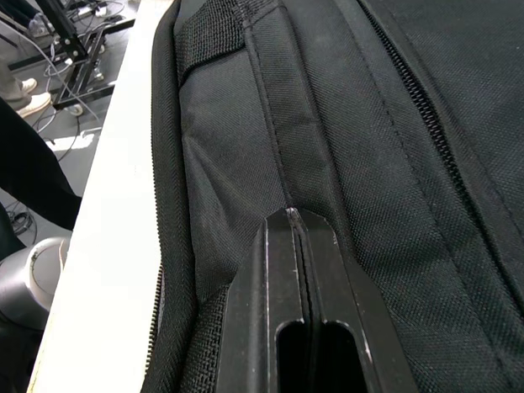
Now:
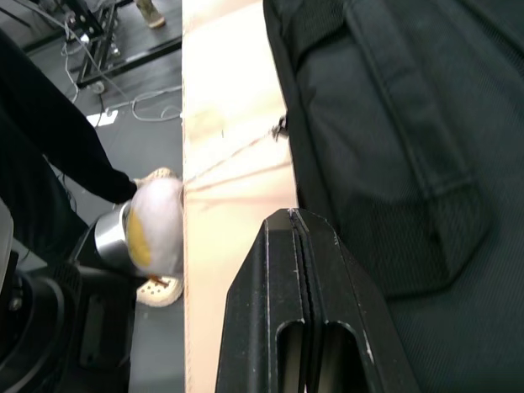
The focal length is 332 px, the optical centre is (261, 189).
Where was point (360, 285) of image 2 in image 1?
on the gripper
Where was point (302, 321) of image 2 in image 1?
on the gripper
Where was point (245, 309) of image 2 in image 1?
on the gripper
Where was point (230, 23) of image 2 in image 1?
hidden
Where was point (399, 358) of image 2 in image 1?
on the gripper
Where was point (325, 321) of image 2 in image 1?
on the gripper
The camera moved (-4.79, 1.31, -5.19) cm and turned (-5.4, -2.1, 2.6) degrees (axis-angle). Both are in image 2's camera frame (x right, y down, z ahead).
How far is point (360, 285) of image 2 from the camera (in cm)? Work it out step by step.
Same point in image 1: it moves with the camera, so can't triangulate
Depth by eye ≈ 6.5 cm
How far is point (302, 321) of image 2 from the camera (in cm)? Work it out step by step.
Same point in image 1: it moves with the camera, so can't triangulate
Depth by eye ≈ 5.7 cm
